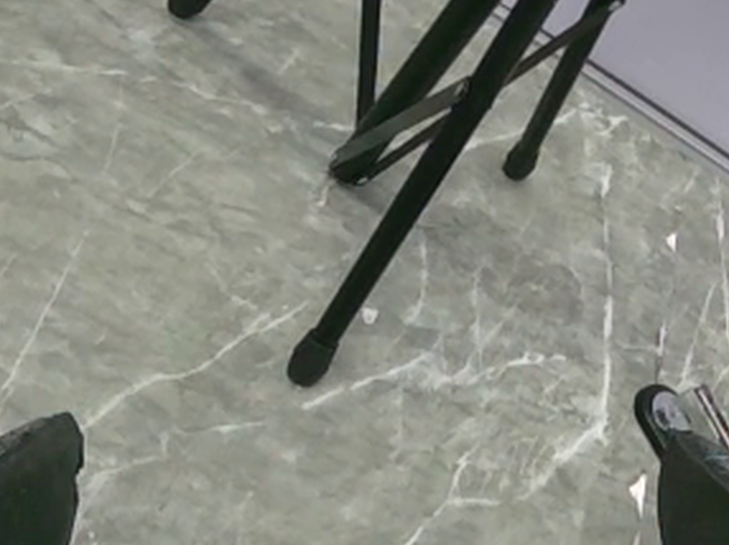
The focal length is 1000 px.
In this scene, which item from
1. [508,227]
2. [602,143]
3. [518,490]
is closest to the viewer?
[518,490]

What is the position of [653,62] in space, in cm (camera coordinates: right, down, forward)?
(20.9, -15.1, 71.8)

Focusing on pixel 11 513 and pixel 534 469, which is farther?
pixel 534 469

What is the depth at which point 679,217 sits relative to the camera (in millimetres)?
673

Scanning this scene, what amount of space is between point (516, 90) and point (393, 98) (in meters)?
0.220

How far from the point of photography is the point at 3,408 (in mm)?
402

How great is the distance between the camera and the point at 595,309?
0.588m

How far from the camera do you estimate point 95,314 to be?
0.442m

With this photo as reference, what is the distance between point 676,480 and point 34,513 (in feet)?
0.285

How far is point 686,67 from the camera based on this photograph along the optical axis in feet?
2.336

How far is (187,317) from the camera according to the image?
0.461 metres

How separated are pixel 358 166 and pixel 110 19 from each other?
150 mm

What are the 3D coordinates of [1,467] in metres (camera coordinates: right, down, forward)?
(-0.044, 0.024, 0.122)

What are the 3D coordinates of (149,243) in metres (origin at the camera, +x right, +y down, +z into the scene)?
(-0.100, -0.013, 0.473)

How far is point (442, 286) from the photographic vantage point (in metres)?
0.542

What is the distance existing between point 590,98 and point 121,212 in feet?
1.188

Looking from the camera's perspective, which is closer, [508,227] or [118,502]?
[118,502]

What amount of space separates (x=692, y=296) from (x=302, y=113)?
0.278 meters

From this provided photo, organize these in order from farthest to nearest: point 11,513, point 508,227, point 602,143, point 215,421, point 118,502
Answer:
point 602,143 → point 508,227 → point 215,421 → point 118,502 → point 11,513

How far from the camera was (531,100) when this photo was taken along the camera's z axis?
66.3cm

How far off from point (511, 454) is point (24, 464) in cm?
40.0

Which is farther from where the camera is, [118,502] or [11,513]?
[118,502]

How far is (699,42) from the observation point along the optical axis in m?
0.696
